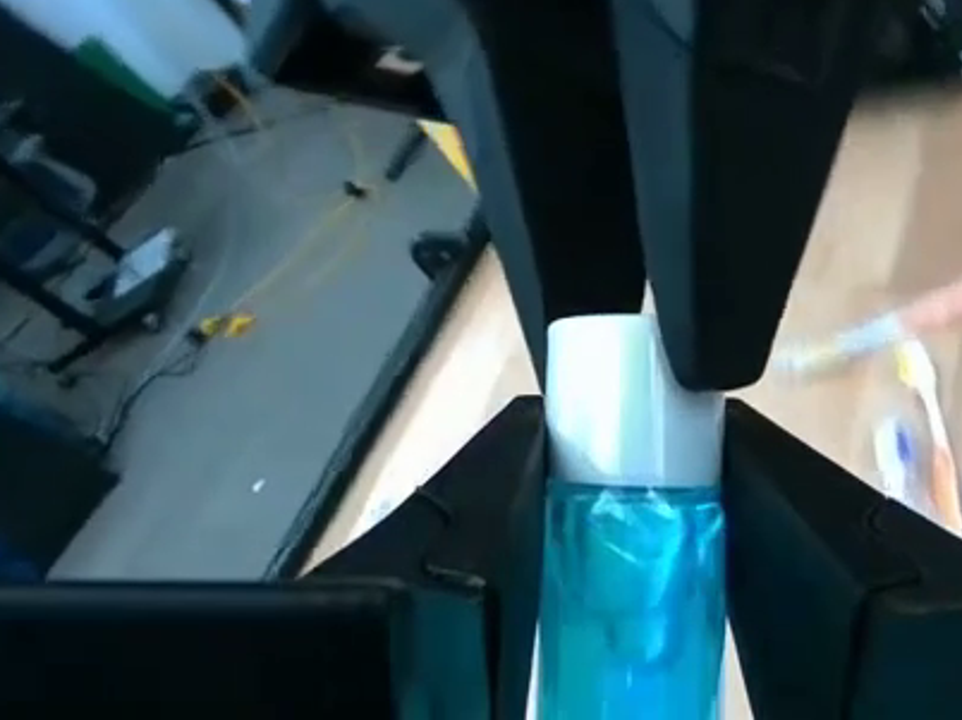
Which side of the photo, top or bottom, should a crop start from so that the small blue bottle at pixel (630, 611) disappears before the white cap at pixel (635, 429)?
bottom
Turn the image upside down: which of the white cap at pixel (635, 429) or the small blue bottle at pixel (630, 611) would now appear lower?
the white cap
